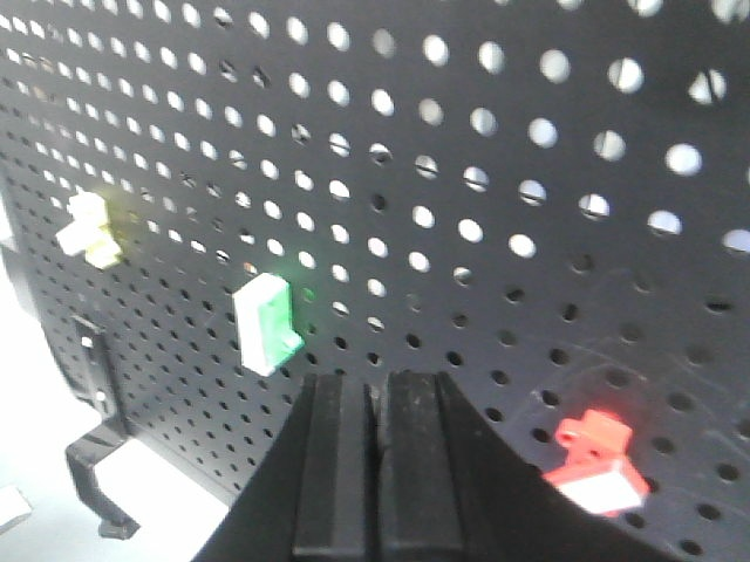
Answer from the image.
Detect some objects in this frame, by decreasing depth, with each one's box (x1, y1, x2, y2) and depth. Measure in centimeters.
1. black metal bracket: [66, 316, 139, 540], 40.4 cm
2. green plastic block: [233, 274, 304, 376], 23.3 cm
3. red plastic block: [544, 410, 649, 516], 17.9 cm
4. black perforated board: [0, 0, 750, 560], 16.5 cm
5. black metal bracket: [193, 372, 670, 562], 7.4 cm

